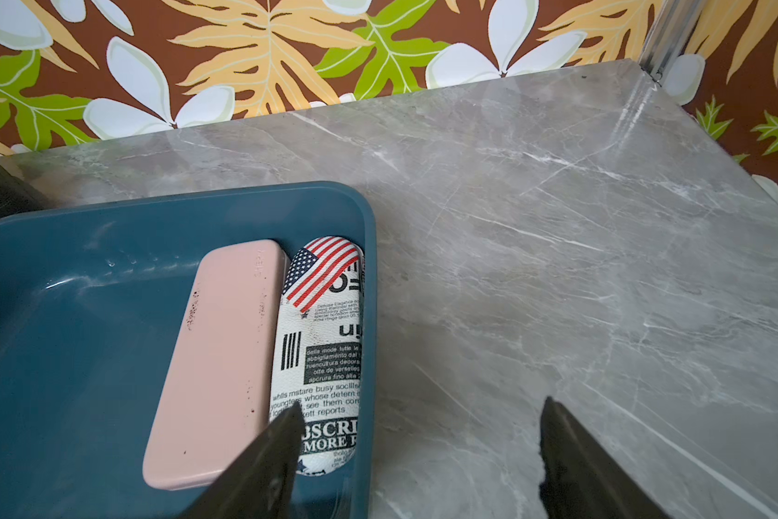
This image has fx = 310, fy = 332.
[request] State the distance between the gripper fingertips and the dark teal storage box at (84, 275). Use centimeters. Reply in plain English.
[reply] Distance from the fingertips to the dark teal storage box at (84, 275): 37.3 cm.
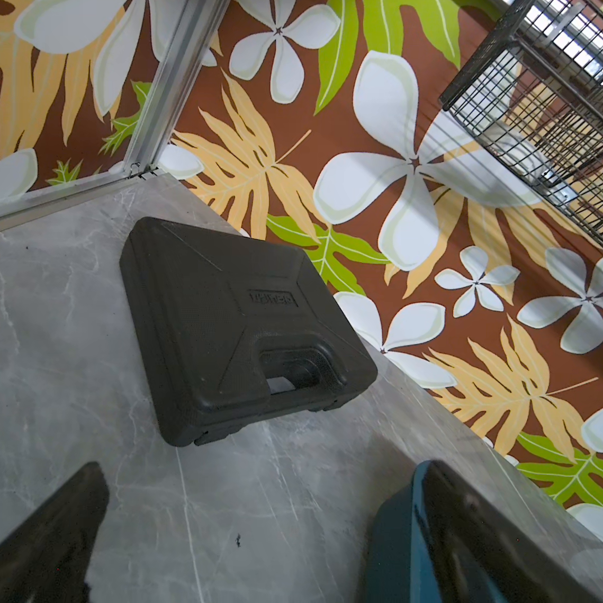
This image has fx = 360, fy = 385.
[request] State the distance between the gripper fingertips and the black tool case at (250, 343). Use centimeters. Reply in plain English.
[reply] Distance from the fingertips to the black tool case at (250, 343): 19.4 cm.
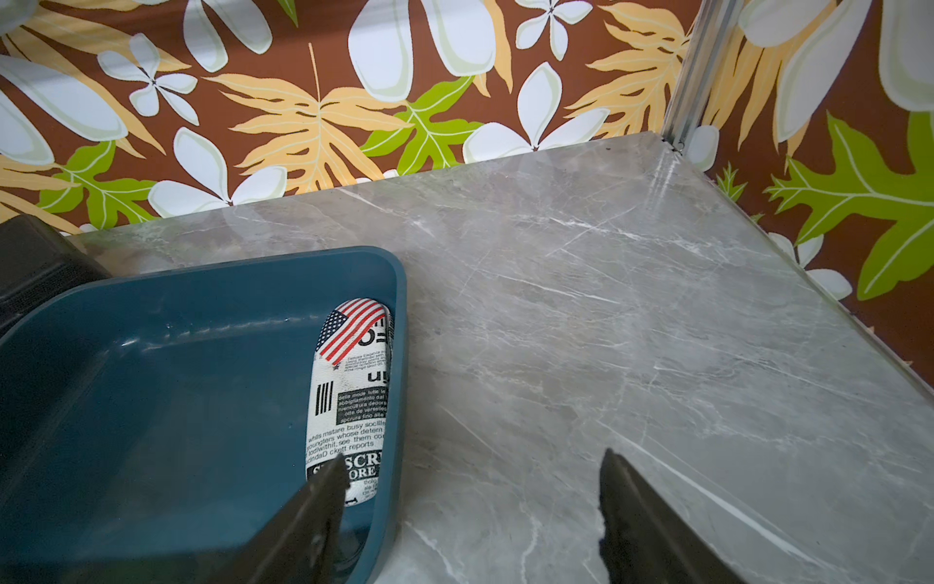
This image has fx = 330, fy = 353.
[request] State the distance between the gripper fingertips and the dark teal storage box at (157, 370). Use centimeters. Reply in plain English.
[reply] Distance from the fingertips to the dark teal storage box at (157, 370): 37.7 cm.
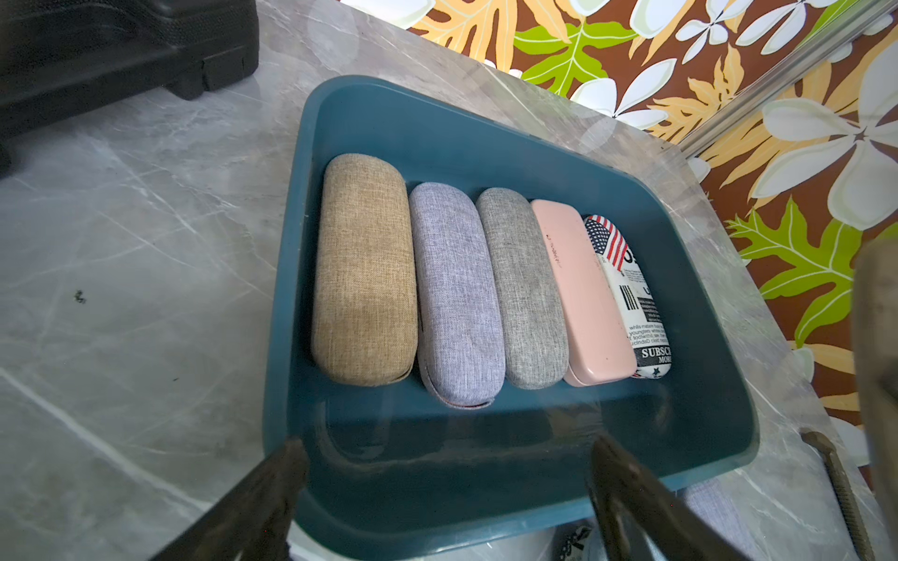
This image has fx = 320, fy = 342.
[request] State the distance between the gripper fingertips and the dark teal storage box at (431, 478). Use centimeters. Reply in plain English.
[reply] Distance from the fingertips to the dark teal storage box at (431, 478): 10.6 cm.
